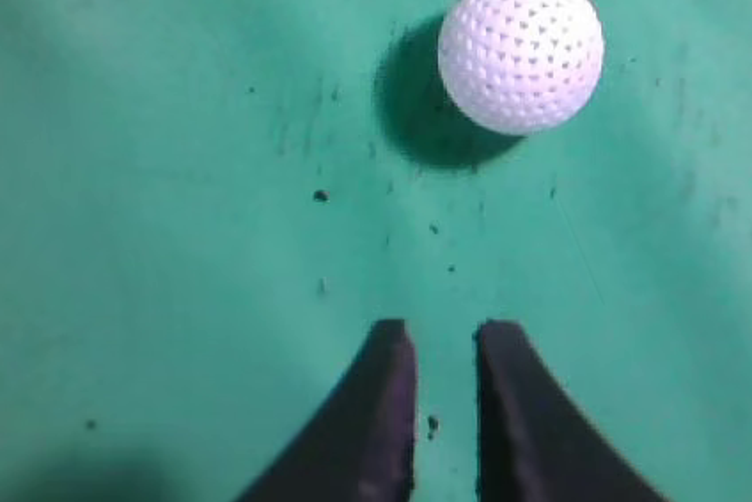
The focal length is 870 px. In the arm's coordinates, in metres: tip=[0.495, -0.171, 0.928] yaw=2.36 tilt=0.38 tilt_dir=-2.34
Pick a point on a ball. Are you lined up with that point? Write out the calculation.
Ball: pixel (524, 48)
Going straight down, the gripper lands at: (432, 206)
Gap right in the image: about 0.021 m
Gap up in the image: about 0.041 m
Image right, in the arm's axes = (cos(yaw), sin(yaw)) = (cos(2.36), sin(2.36)) = (-0.710, 0.704)
Image up, in the arm's axes = (-sin(yaw), cos(yaw)) = (-0.704, -0.710)
Move = gap right * image right + gap up * image up = 0.021 * (-0.710, 0.704) + 0.041 * (-0.704, -0.710) = (-0.044, -0.014) m
Target = tip + move = (0.495, -0.171) + (-0.044, -0.014) = (0.451, -0.185) m
Length of the move = sqrt((-0.044)^2 + (-0.014)^2) = 0.046 m
Lined up (within 0.02 m)? 0.046 >= 0.02, so no
